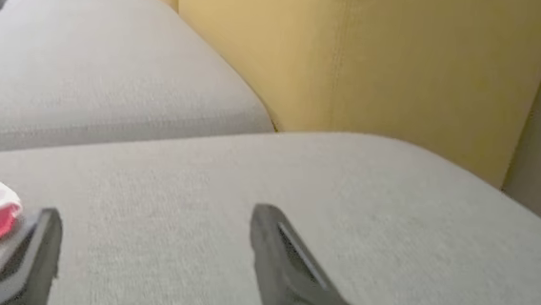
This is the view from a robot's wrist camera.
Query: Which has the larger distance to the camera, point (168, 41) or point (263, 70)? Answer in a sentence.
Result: That's point (168, 41).
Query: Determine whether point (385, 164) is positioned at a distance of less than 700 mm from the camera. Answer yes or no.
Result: Yes
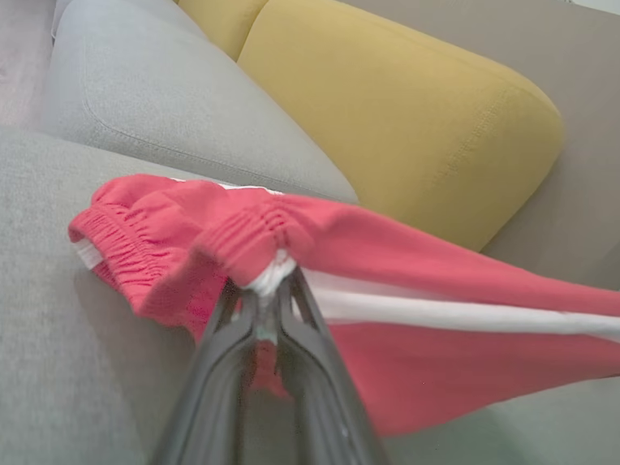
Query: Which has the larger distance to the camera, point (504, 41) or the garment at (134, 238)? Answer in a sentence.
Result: That's point (504, 41).
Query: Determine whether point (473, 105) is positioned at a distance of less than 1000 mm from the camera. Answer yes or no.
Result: Yes
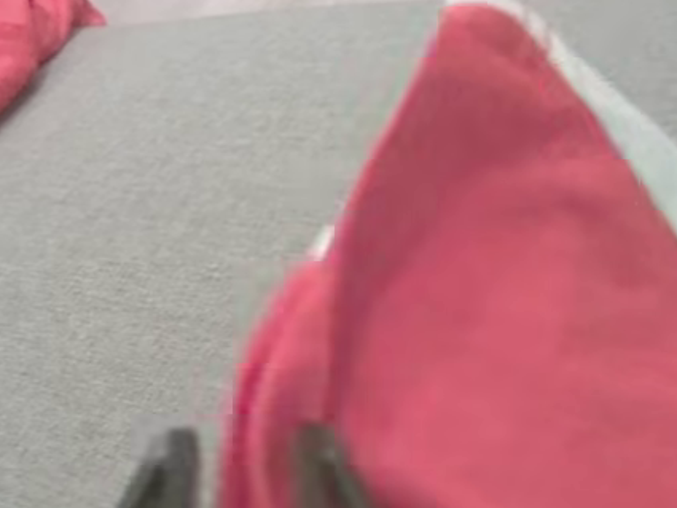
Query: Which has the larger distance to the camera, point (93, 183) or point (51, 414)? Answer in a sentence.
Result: That's point (93, 183).
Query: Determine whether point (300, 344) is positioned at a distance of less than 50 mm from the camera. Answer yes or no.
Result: No
